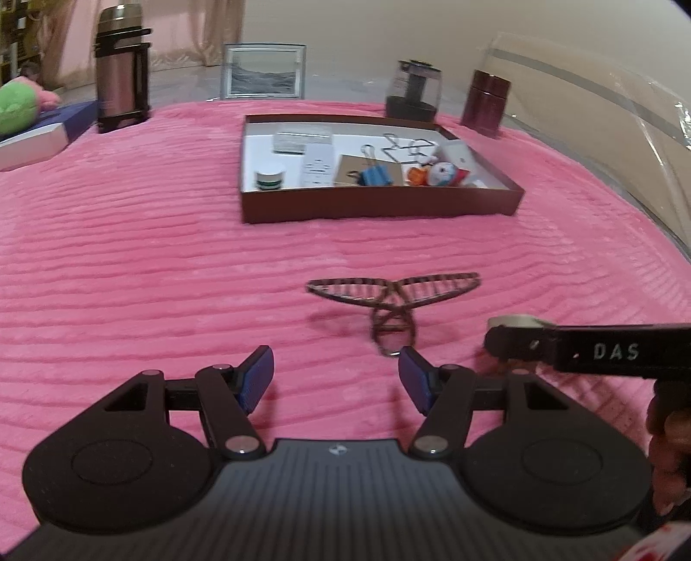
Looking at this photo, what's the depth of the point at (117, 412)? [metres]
0.062 m
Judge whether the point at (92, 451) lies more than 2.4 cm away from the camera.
Yep
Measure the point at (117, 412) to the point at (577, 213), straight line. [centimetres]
65.6 cm
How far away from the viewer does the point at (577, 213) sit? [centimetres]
46.3 cm
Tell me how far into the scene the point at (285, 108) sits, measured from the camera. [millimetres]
614 mm
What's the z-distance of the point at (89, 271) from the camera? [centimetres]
21.8 cm
